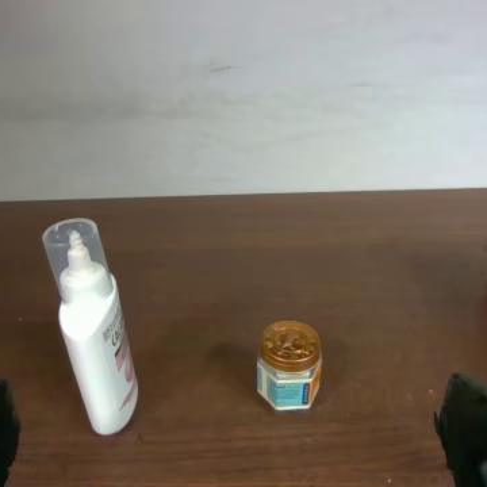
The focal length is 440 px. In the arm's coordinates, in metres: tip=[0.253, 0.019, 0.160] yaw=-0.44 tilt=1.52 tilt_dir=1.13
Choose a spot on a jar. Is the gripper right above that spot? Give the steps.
Jar: at (290, 356)
Going straight down, the gripper lands: below the picture
Gap right in the picture ≈ 0.032 m
Gap up in the picture ≈ 0.143 m
Picture right, in the arm's axes = (cos(yaw), sin(yaw)) = (cos(-0.44), sin(-0.44)) = (0.905, -0.426)
Picture up, in the arm's axes = (-sin(yaw), cos(yaw)) = (0.426, 0.905)
Move = gap right × picture right + gap up × picture up = 0.032 × (0.905, -0.426) + 0.143 × (0.426, 0.905) = (0.090, 0.116) m
New position = tip + move = (0.253, 0.019) + (0.090, 0.116) = (0.343, 0.135) m
Distance to move = √(0.090² + 0.116²) = 0.147 m
Lined up (within 0.02 m)? 0.147 ≥ 0.02, so no
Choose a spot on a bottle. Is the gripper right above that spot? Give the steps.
Bottle: at (91, 315)
Going straight down, the gripper lands: below the picture
Gap right in the picture ≈ -0.080 m
Gap up in the picture ≈ 0.124 m
Picture right, in the arm's axes = (cos(yaw), sin(yaw)) = (cos(-0.44), sin(-0.44)) = (0.905, -0.426)
Picture up, in the arm's axes = (-sin(yaw), cos(yaw)) = (0.426, 0.905)
Move = gap right × picture right + gap up × picture up = -0.080 × (0.905, -0.426) + 0.124 × (0.426, 0.905) = (-0.020, 0.146) m
New position = tip + move = (0.253, 0.019) + (-0.020, 0.146) = (0.233, 0.165) m
Distance to move = √((-0.020)² + 0.146²) = 0.147 m
Lined up (within 0.02 m)? 0.147 ≥ 0.02, so no
